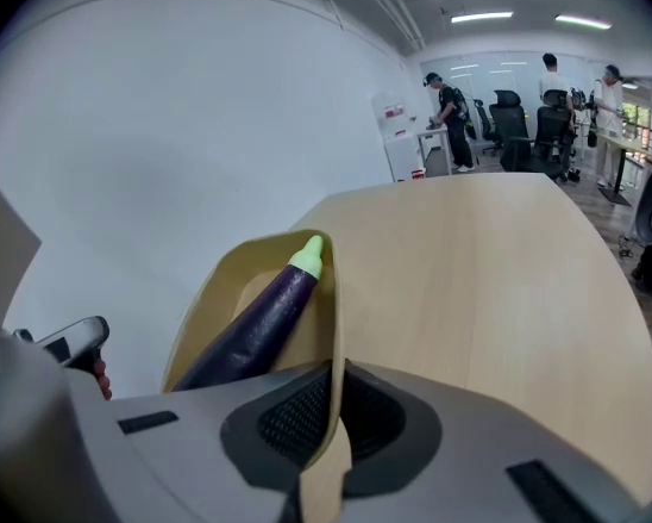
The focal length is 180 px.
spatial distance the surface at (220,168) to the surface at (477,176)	35.6 inches
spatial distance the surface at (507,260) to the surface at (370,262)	10.5 inches
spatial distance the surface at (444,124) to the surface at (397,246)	119.4 inches
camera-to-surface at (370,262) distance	15.0 inches
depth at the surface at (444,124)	78.3 inches
